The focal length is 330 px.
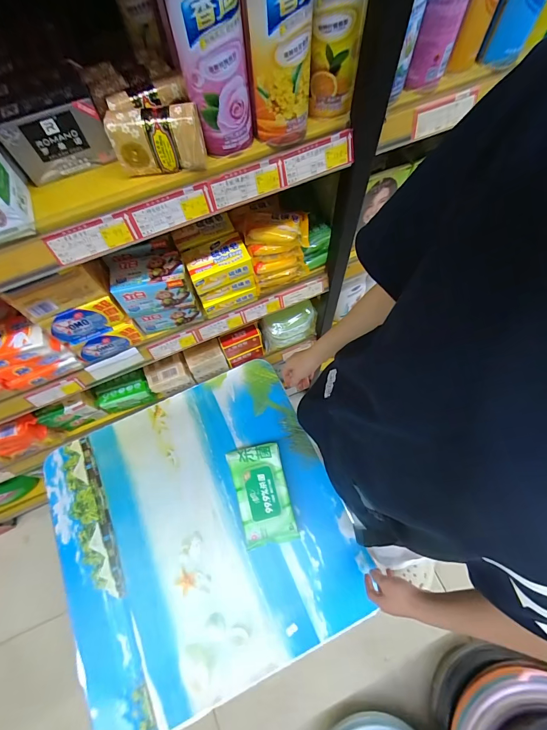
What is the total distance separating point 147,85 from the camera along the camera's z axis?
34.4 centimetres

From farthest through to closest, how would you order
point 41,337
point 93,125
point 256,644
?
1. point 256,644
2. point 41,337
3. point 93,125

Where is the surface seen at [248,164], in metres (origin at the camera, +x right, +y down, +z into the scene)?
(-0.029, -0.228, 0.380)

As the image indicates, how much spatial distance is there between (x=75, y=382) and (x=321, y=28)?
1.990 feet

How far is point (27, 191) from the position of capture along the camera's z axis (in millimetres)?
360

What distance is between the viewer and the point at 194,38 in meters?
0.282

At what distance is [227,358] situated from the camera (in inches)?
32.08

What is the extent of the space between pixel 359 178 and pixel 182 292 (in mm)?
301

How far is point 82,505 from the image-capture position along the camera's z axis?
749 millimetres

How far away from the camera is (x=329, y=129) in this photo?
1.312ft

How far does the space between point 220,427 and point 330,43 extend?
69.5 cm

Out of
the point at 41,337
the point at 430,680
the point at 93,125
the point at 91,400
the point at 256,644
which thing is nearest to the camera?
the point at 93,125

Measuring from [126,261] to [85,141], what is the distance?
17.4 cm

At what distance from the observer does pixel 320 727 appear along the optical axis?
39.11 inches

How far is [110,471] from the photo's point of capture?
773 millimetres

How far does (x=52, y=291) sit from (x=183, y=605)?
2.079 feet

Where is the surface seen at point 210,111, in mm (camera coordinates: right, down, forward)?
(-63, -254, 335)

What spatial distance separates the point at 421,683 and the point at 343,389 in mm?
1169

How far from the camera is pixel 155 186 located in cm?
37.8

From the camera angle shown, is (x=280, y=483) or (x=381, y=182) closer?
(x=381, y=182)

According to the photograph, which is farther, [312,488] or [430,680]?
[430,680]

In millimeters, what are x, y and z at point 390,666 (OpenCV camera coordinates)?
(355, 916, 1015)
